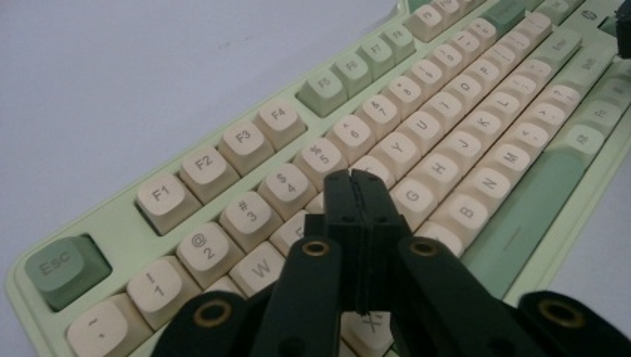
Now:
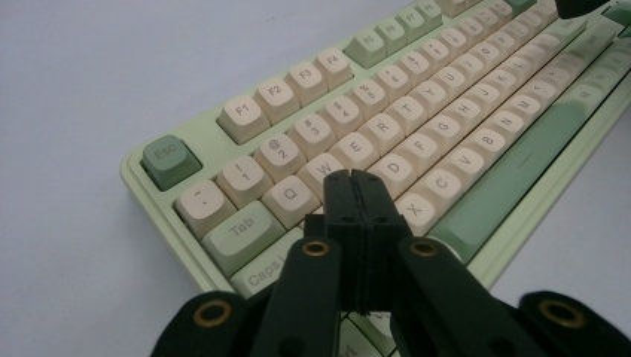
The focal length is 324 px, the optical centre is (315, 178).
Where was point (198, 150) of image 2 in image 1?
[107, 248]
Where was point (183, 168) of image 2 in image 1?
[82, 280]
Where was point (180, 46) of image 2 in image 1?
[118, 86]
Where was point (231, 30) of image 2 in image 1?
[178, 62]
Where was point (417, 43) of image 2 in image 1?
[384, 80]
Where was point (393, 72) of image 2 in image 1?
[353, 124]
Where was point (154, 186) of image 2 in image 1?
[45, 306]
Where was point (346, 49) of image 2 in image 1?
[298, 93]
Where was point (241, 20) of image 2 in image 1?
[191, 48]
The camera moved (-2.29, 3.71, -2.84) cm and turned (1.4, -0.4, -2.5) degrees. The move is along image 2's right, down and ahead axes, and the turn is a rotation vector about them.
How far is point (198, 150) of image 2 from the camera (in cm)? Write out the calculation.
Same point in image 1: (107, 248)
Lens distortion: small
Without the rotation = (107, 248) rotated by (-1.4, 0.4, 2.5) degrees = (106, 247)
Parallax in y = 247 - 150 = 97 px
Pixels from centre = 247 - 178 = 69 px
Depth = (focal length * move down - pixels from centre * move ahead) / parallax = (324 * 3.71 - 69 * (-2.84)) / 97 = (1202.04 - (-195.96)) / 97 = 1398 / 97 = 14.4 cm
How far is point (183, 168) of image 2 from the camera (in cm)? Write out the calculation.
Same point in image 1: (82, 280)
Lens distortion: small
Without the rotation = (82, 280) rotated by (-1.4, 0.4, 2.5) degrees = (79, 278)
Parallax in y = 278 - 168 = 110 px
Pixels from centre = 278 - 178 = 100 px
Depth = (focal length * move down - pixels from centre * move ahead) / parallax = (324 * 3.71 - 100 * (-2.84)) / 110 = (1202.04 - (-284)) / 110 = 1486.04 / 110 = 13.5 cm
